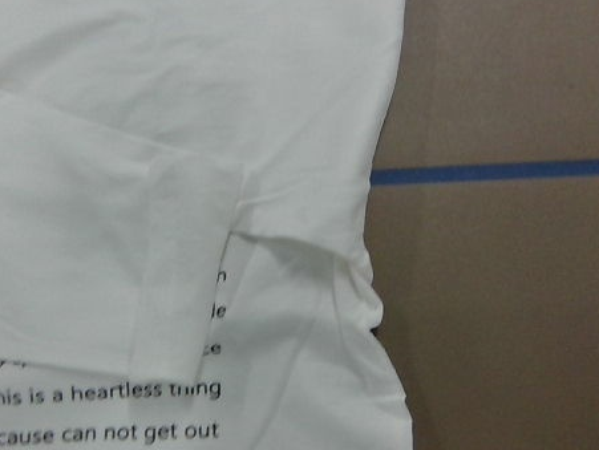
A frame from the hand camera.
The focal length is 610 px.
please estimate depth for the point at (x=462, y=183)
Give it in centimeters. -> 35.6
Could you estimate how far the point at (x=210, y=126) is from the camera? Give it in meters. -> 0.377
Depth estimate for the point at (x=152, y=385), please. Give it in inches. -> 13.4
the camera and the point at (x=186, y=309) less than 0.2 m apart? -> no
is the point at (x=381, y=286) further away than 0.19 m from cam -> yes
